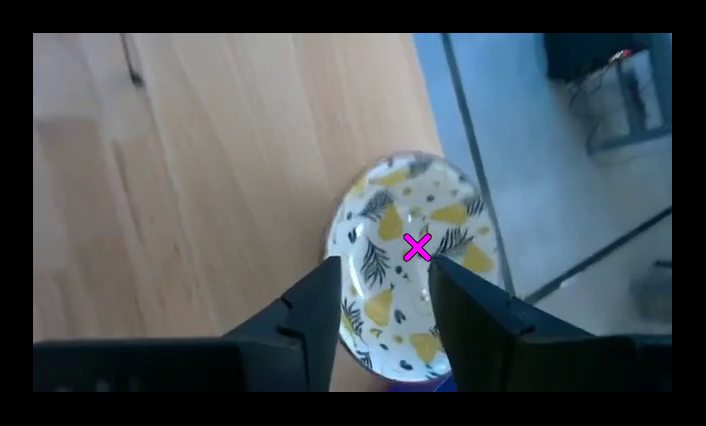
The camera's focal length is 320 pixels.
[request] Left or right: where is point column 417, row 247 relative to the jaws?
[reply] Right.
